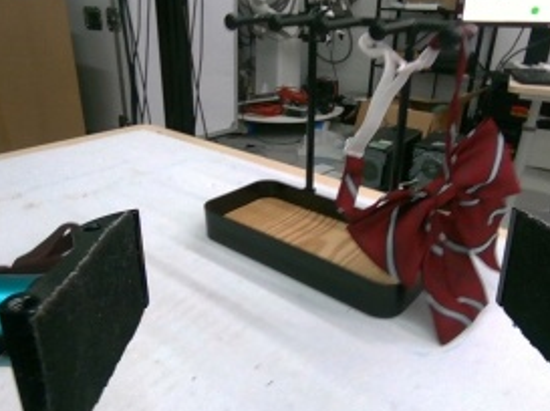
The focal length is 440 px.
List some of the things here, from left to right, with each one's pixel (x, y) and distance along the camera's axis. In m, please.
black jewelry stand: [301, 234], 0.395 m
white plastic hook: [397, 71], 0.284 m
red striped bow tie: [432, 234], 0.288 m

